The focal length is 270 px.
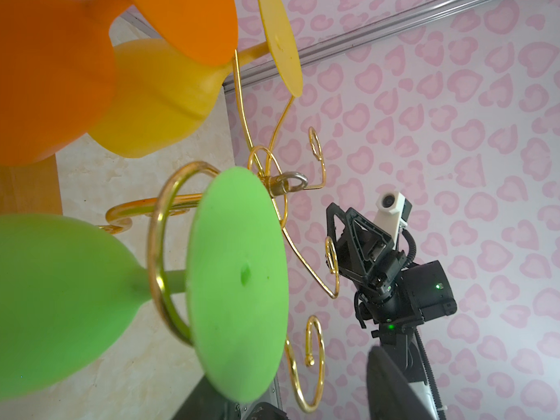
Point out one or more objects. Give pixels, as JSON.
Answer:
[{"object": "green wine glass", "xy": [237, 284]}]

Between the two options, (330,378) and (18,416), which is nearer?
(18,416)

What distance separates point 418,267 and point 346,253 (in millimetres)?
123

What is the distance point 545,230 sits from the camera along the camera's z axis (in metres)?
0.587

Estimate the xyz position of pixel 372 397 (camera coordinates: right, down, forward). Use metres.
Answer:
(0.030, 0.057, 0.087)

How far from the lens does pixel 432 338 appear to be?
682 millimetres

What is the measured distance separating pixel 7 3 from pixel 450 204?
2.519 ft

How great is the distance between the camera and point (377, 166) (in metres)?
0.716

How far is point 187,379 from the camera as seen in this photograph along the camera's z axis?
0.518 metres

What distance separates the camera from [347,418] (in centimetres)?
76.6

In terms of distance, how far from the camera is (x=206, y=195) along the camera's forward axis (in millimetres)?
81

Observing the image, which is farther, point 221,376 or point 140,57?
point 140,57

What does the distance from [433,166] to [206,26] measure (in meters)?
0.694

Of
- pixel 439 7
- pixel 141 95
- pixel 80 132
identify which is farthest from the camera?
pixel 439 7

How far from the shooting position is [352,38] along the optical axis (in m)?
0.691

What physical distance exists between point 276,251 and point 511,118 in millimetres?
760

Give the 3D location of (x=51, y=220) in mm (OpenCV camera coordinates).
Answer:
(-97, 4, 124)

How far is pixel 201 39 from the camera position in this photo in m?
0.115
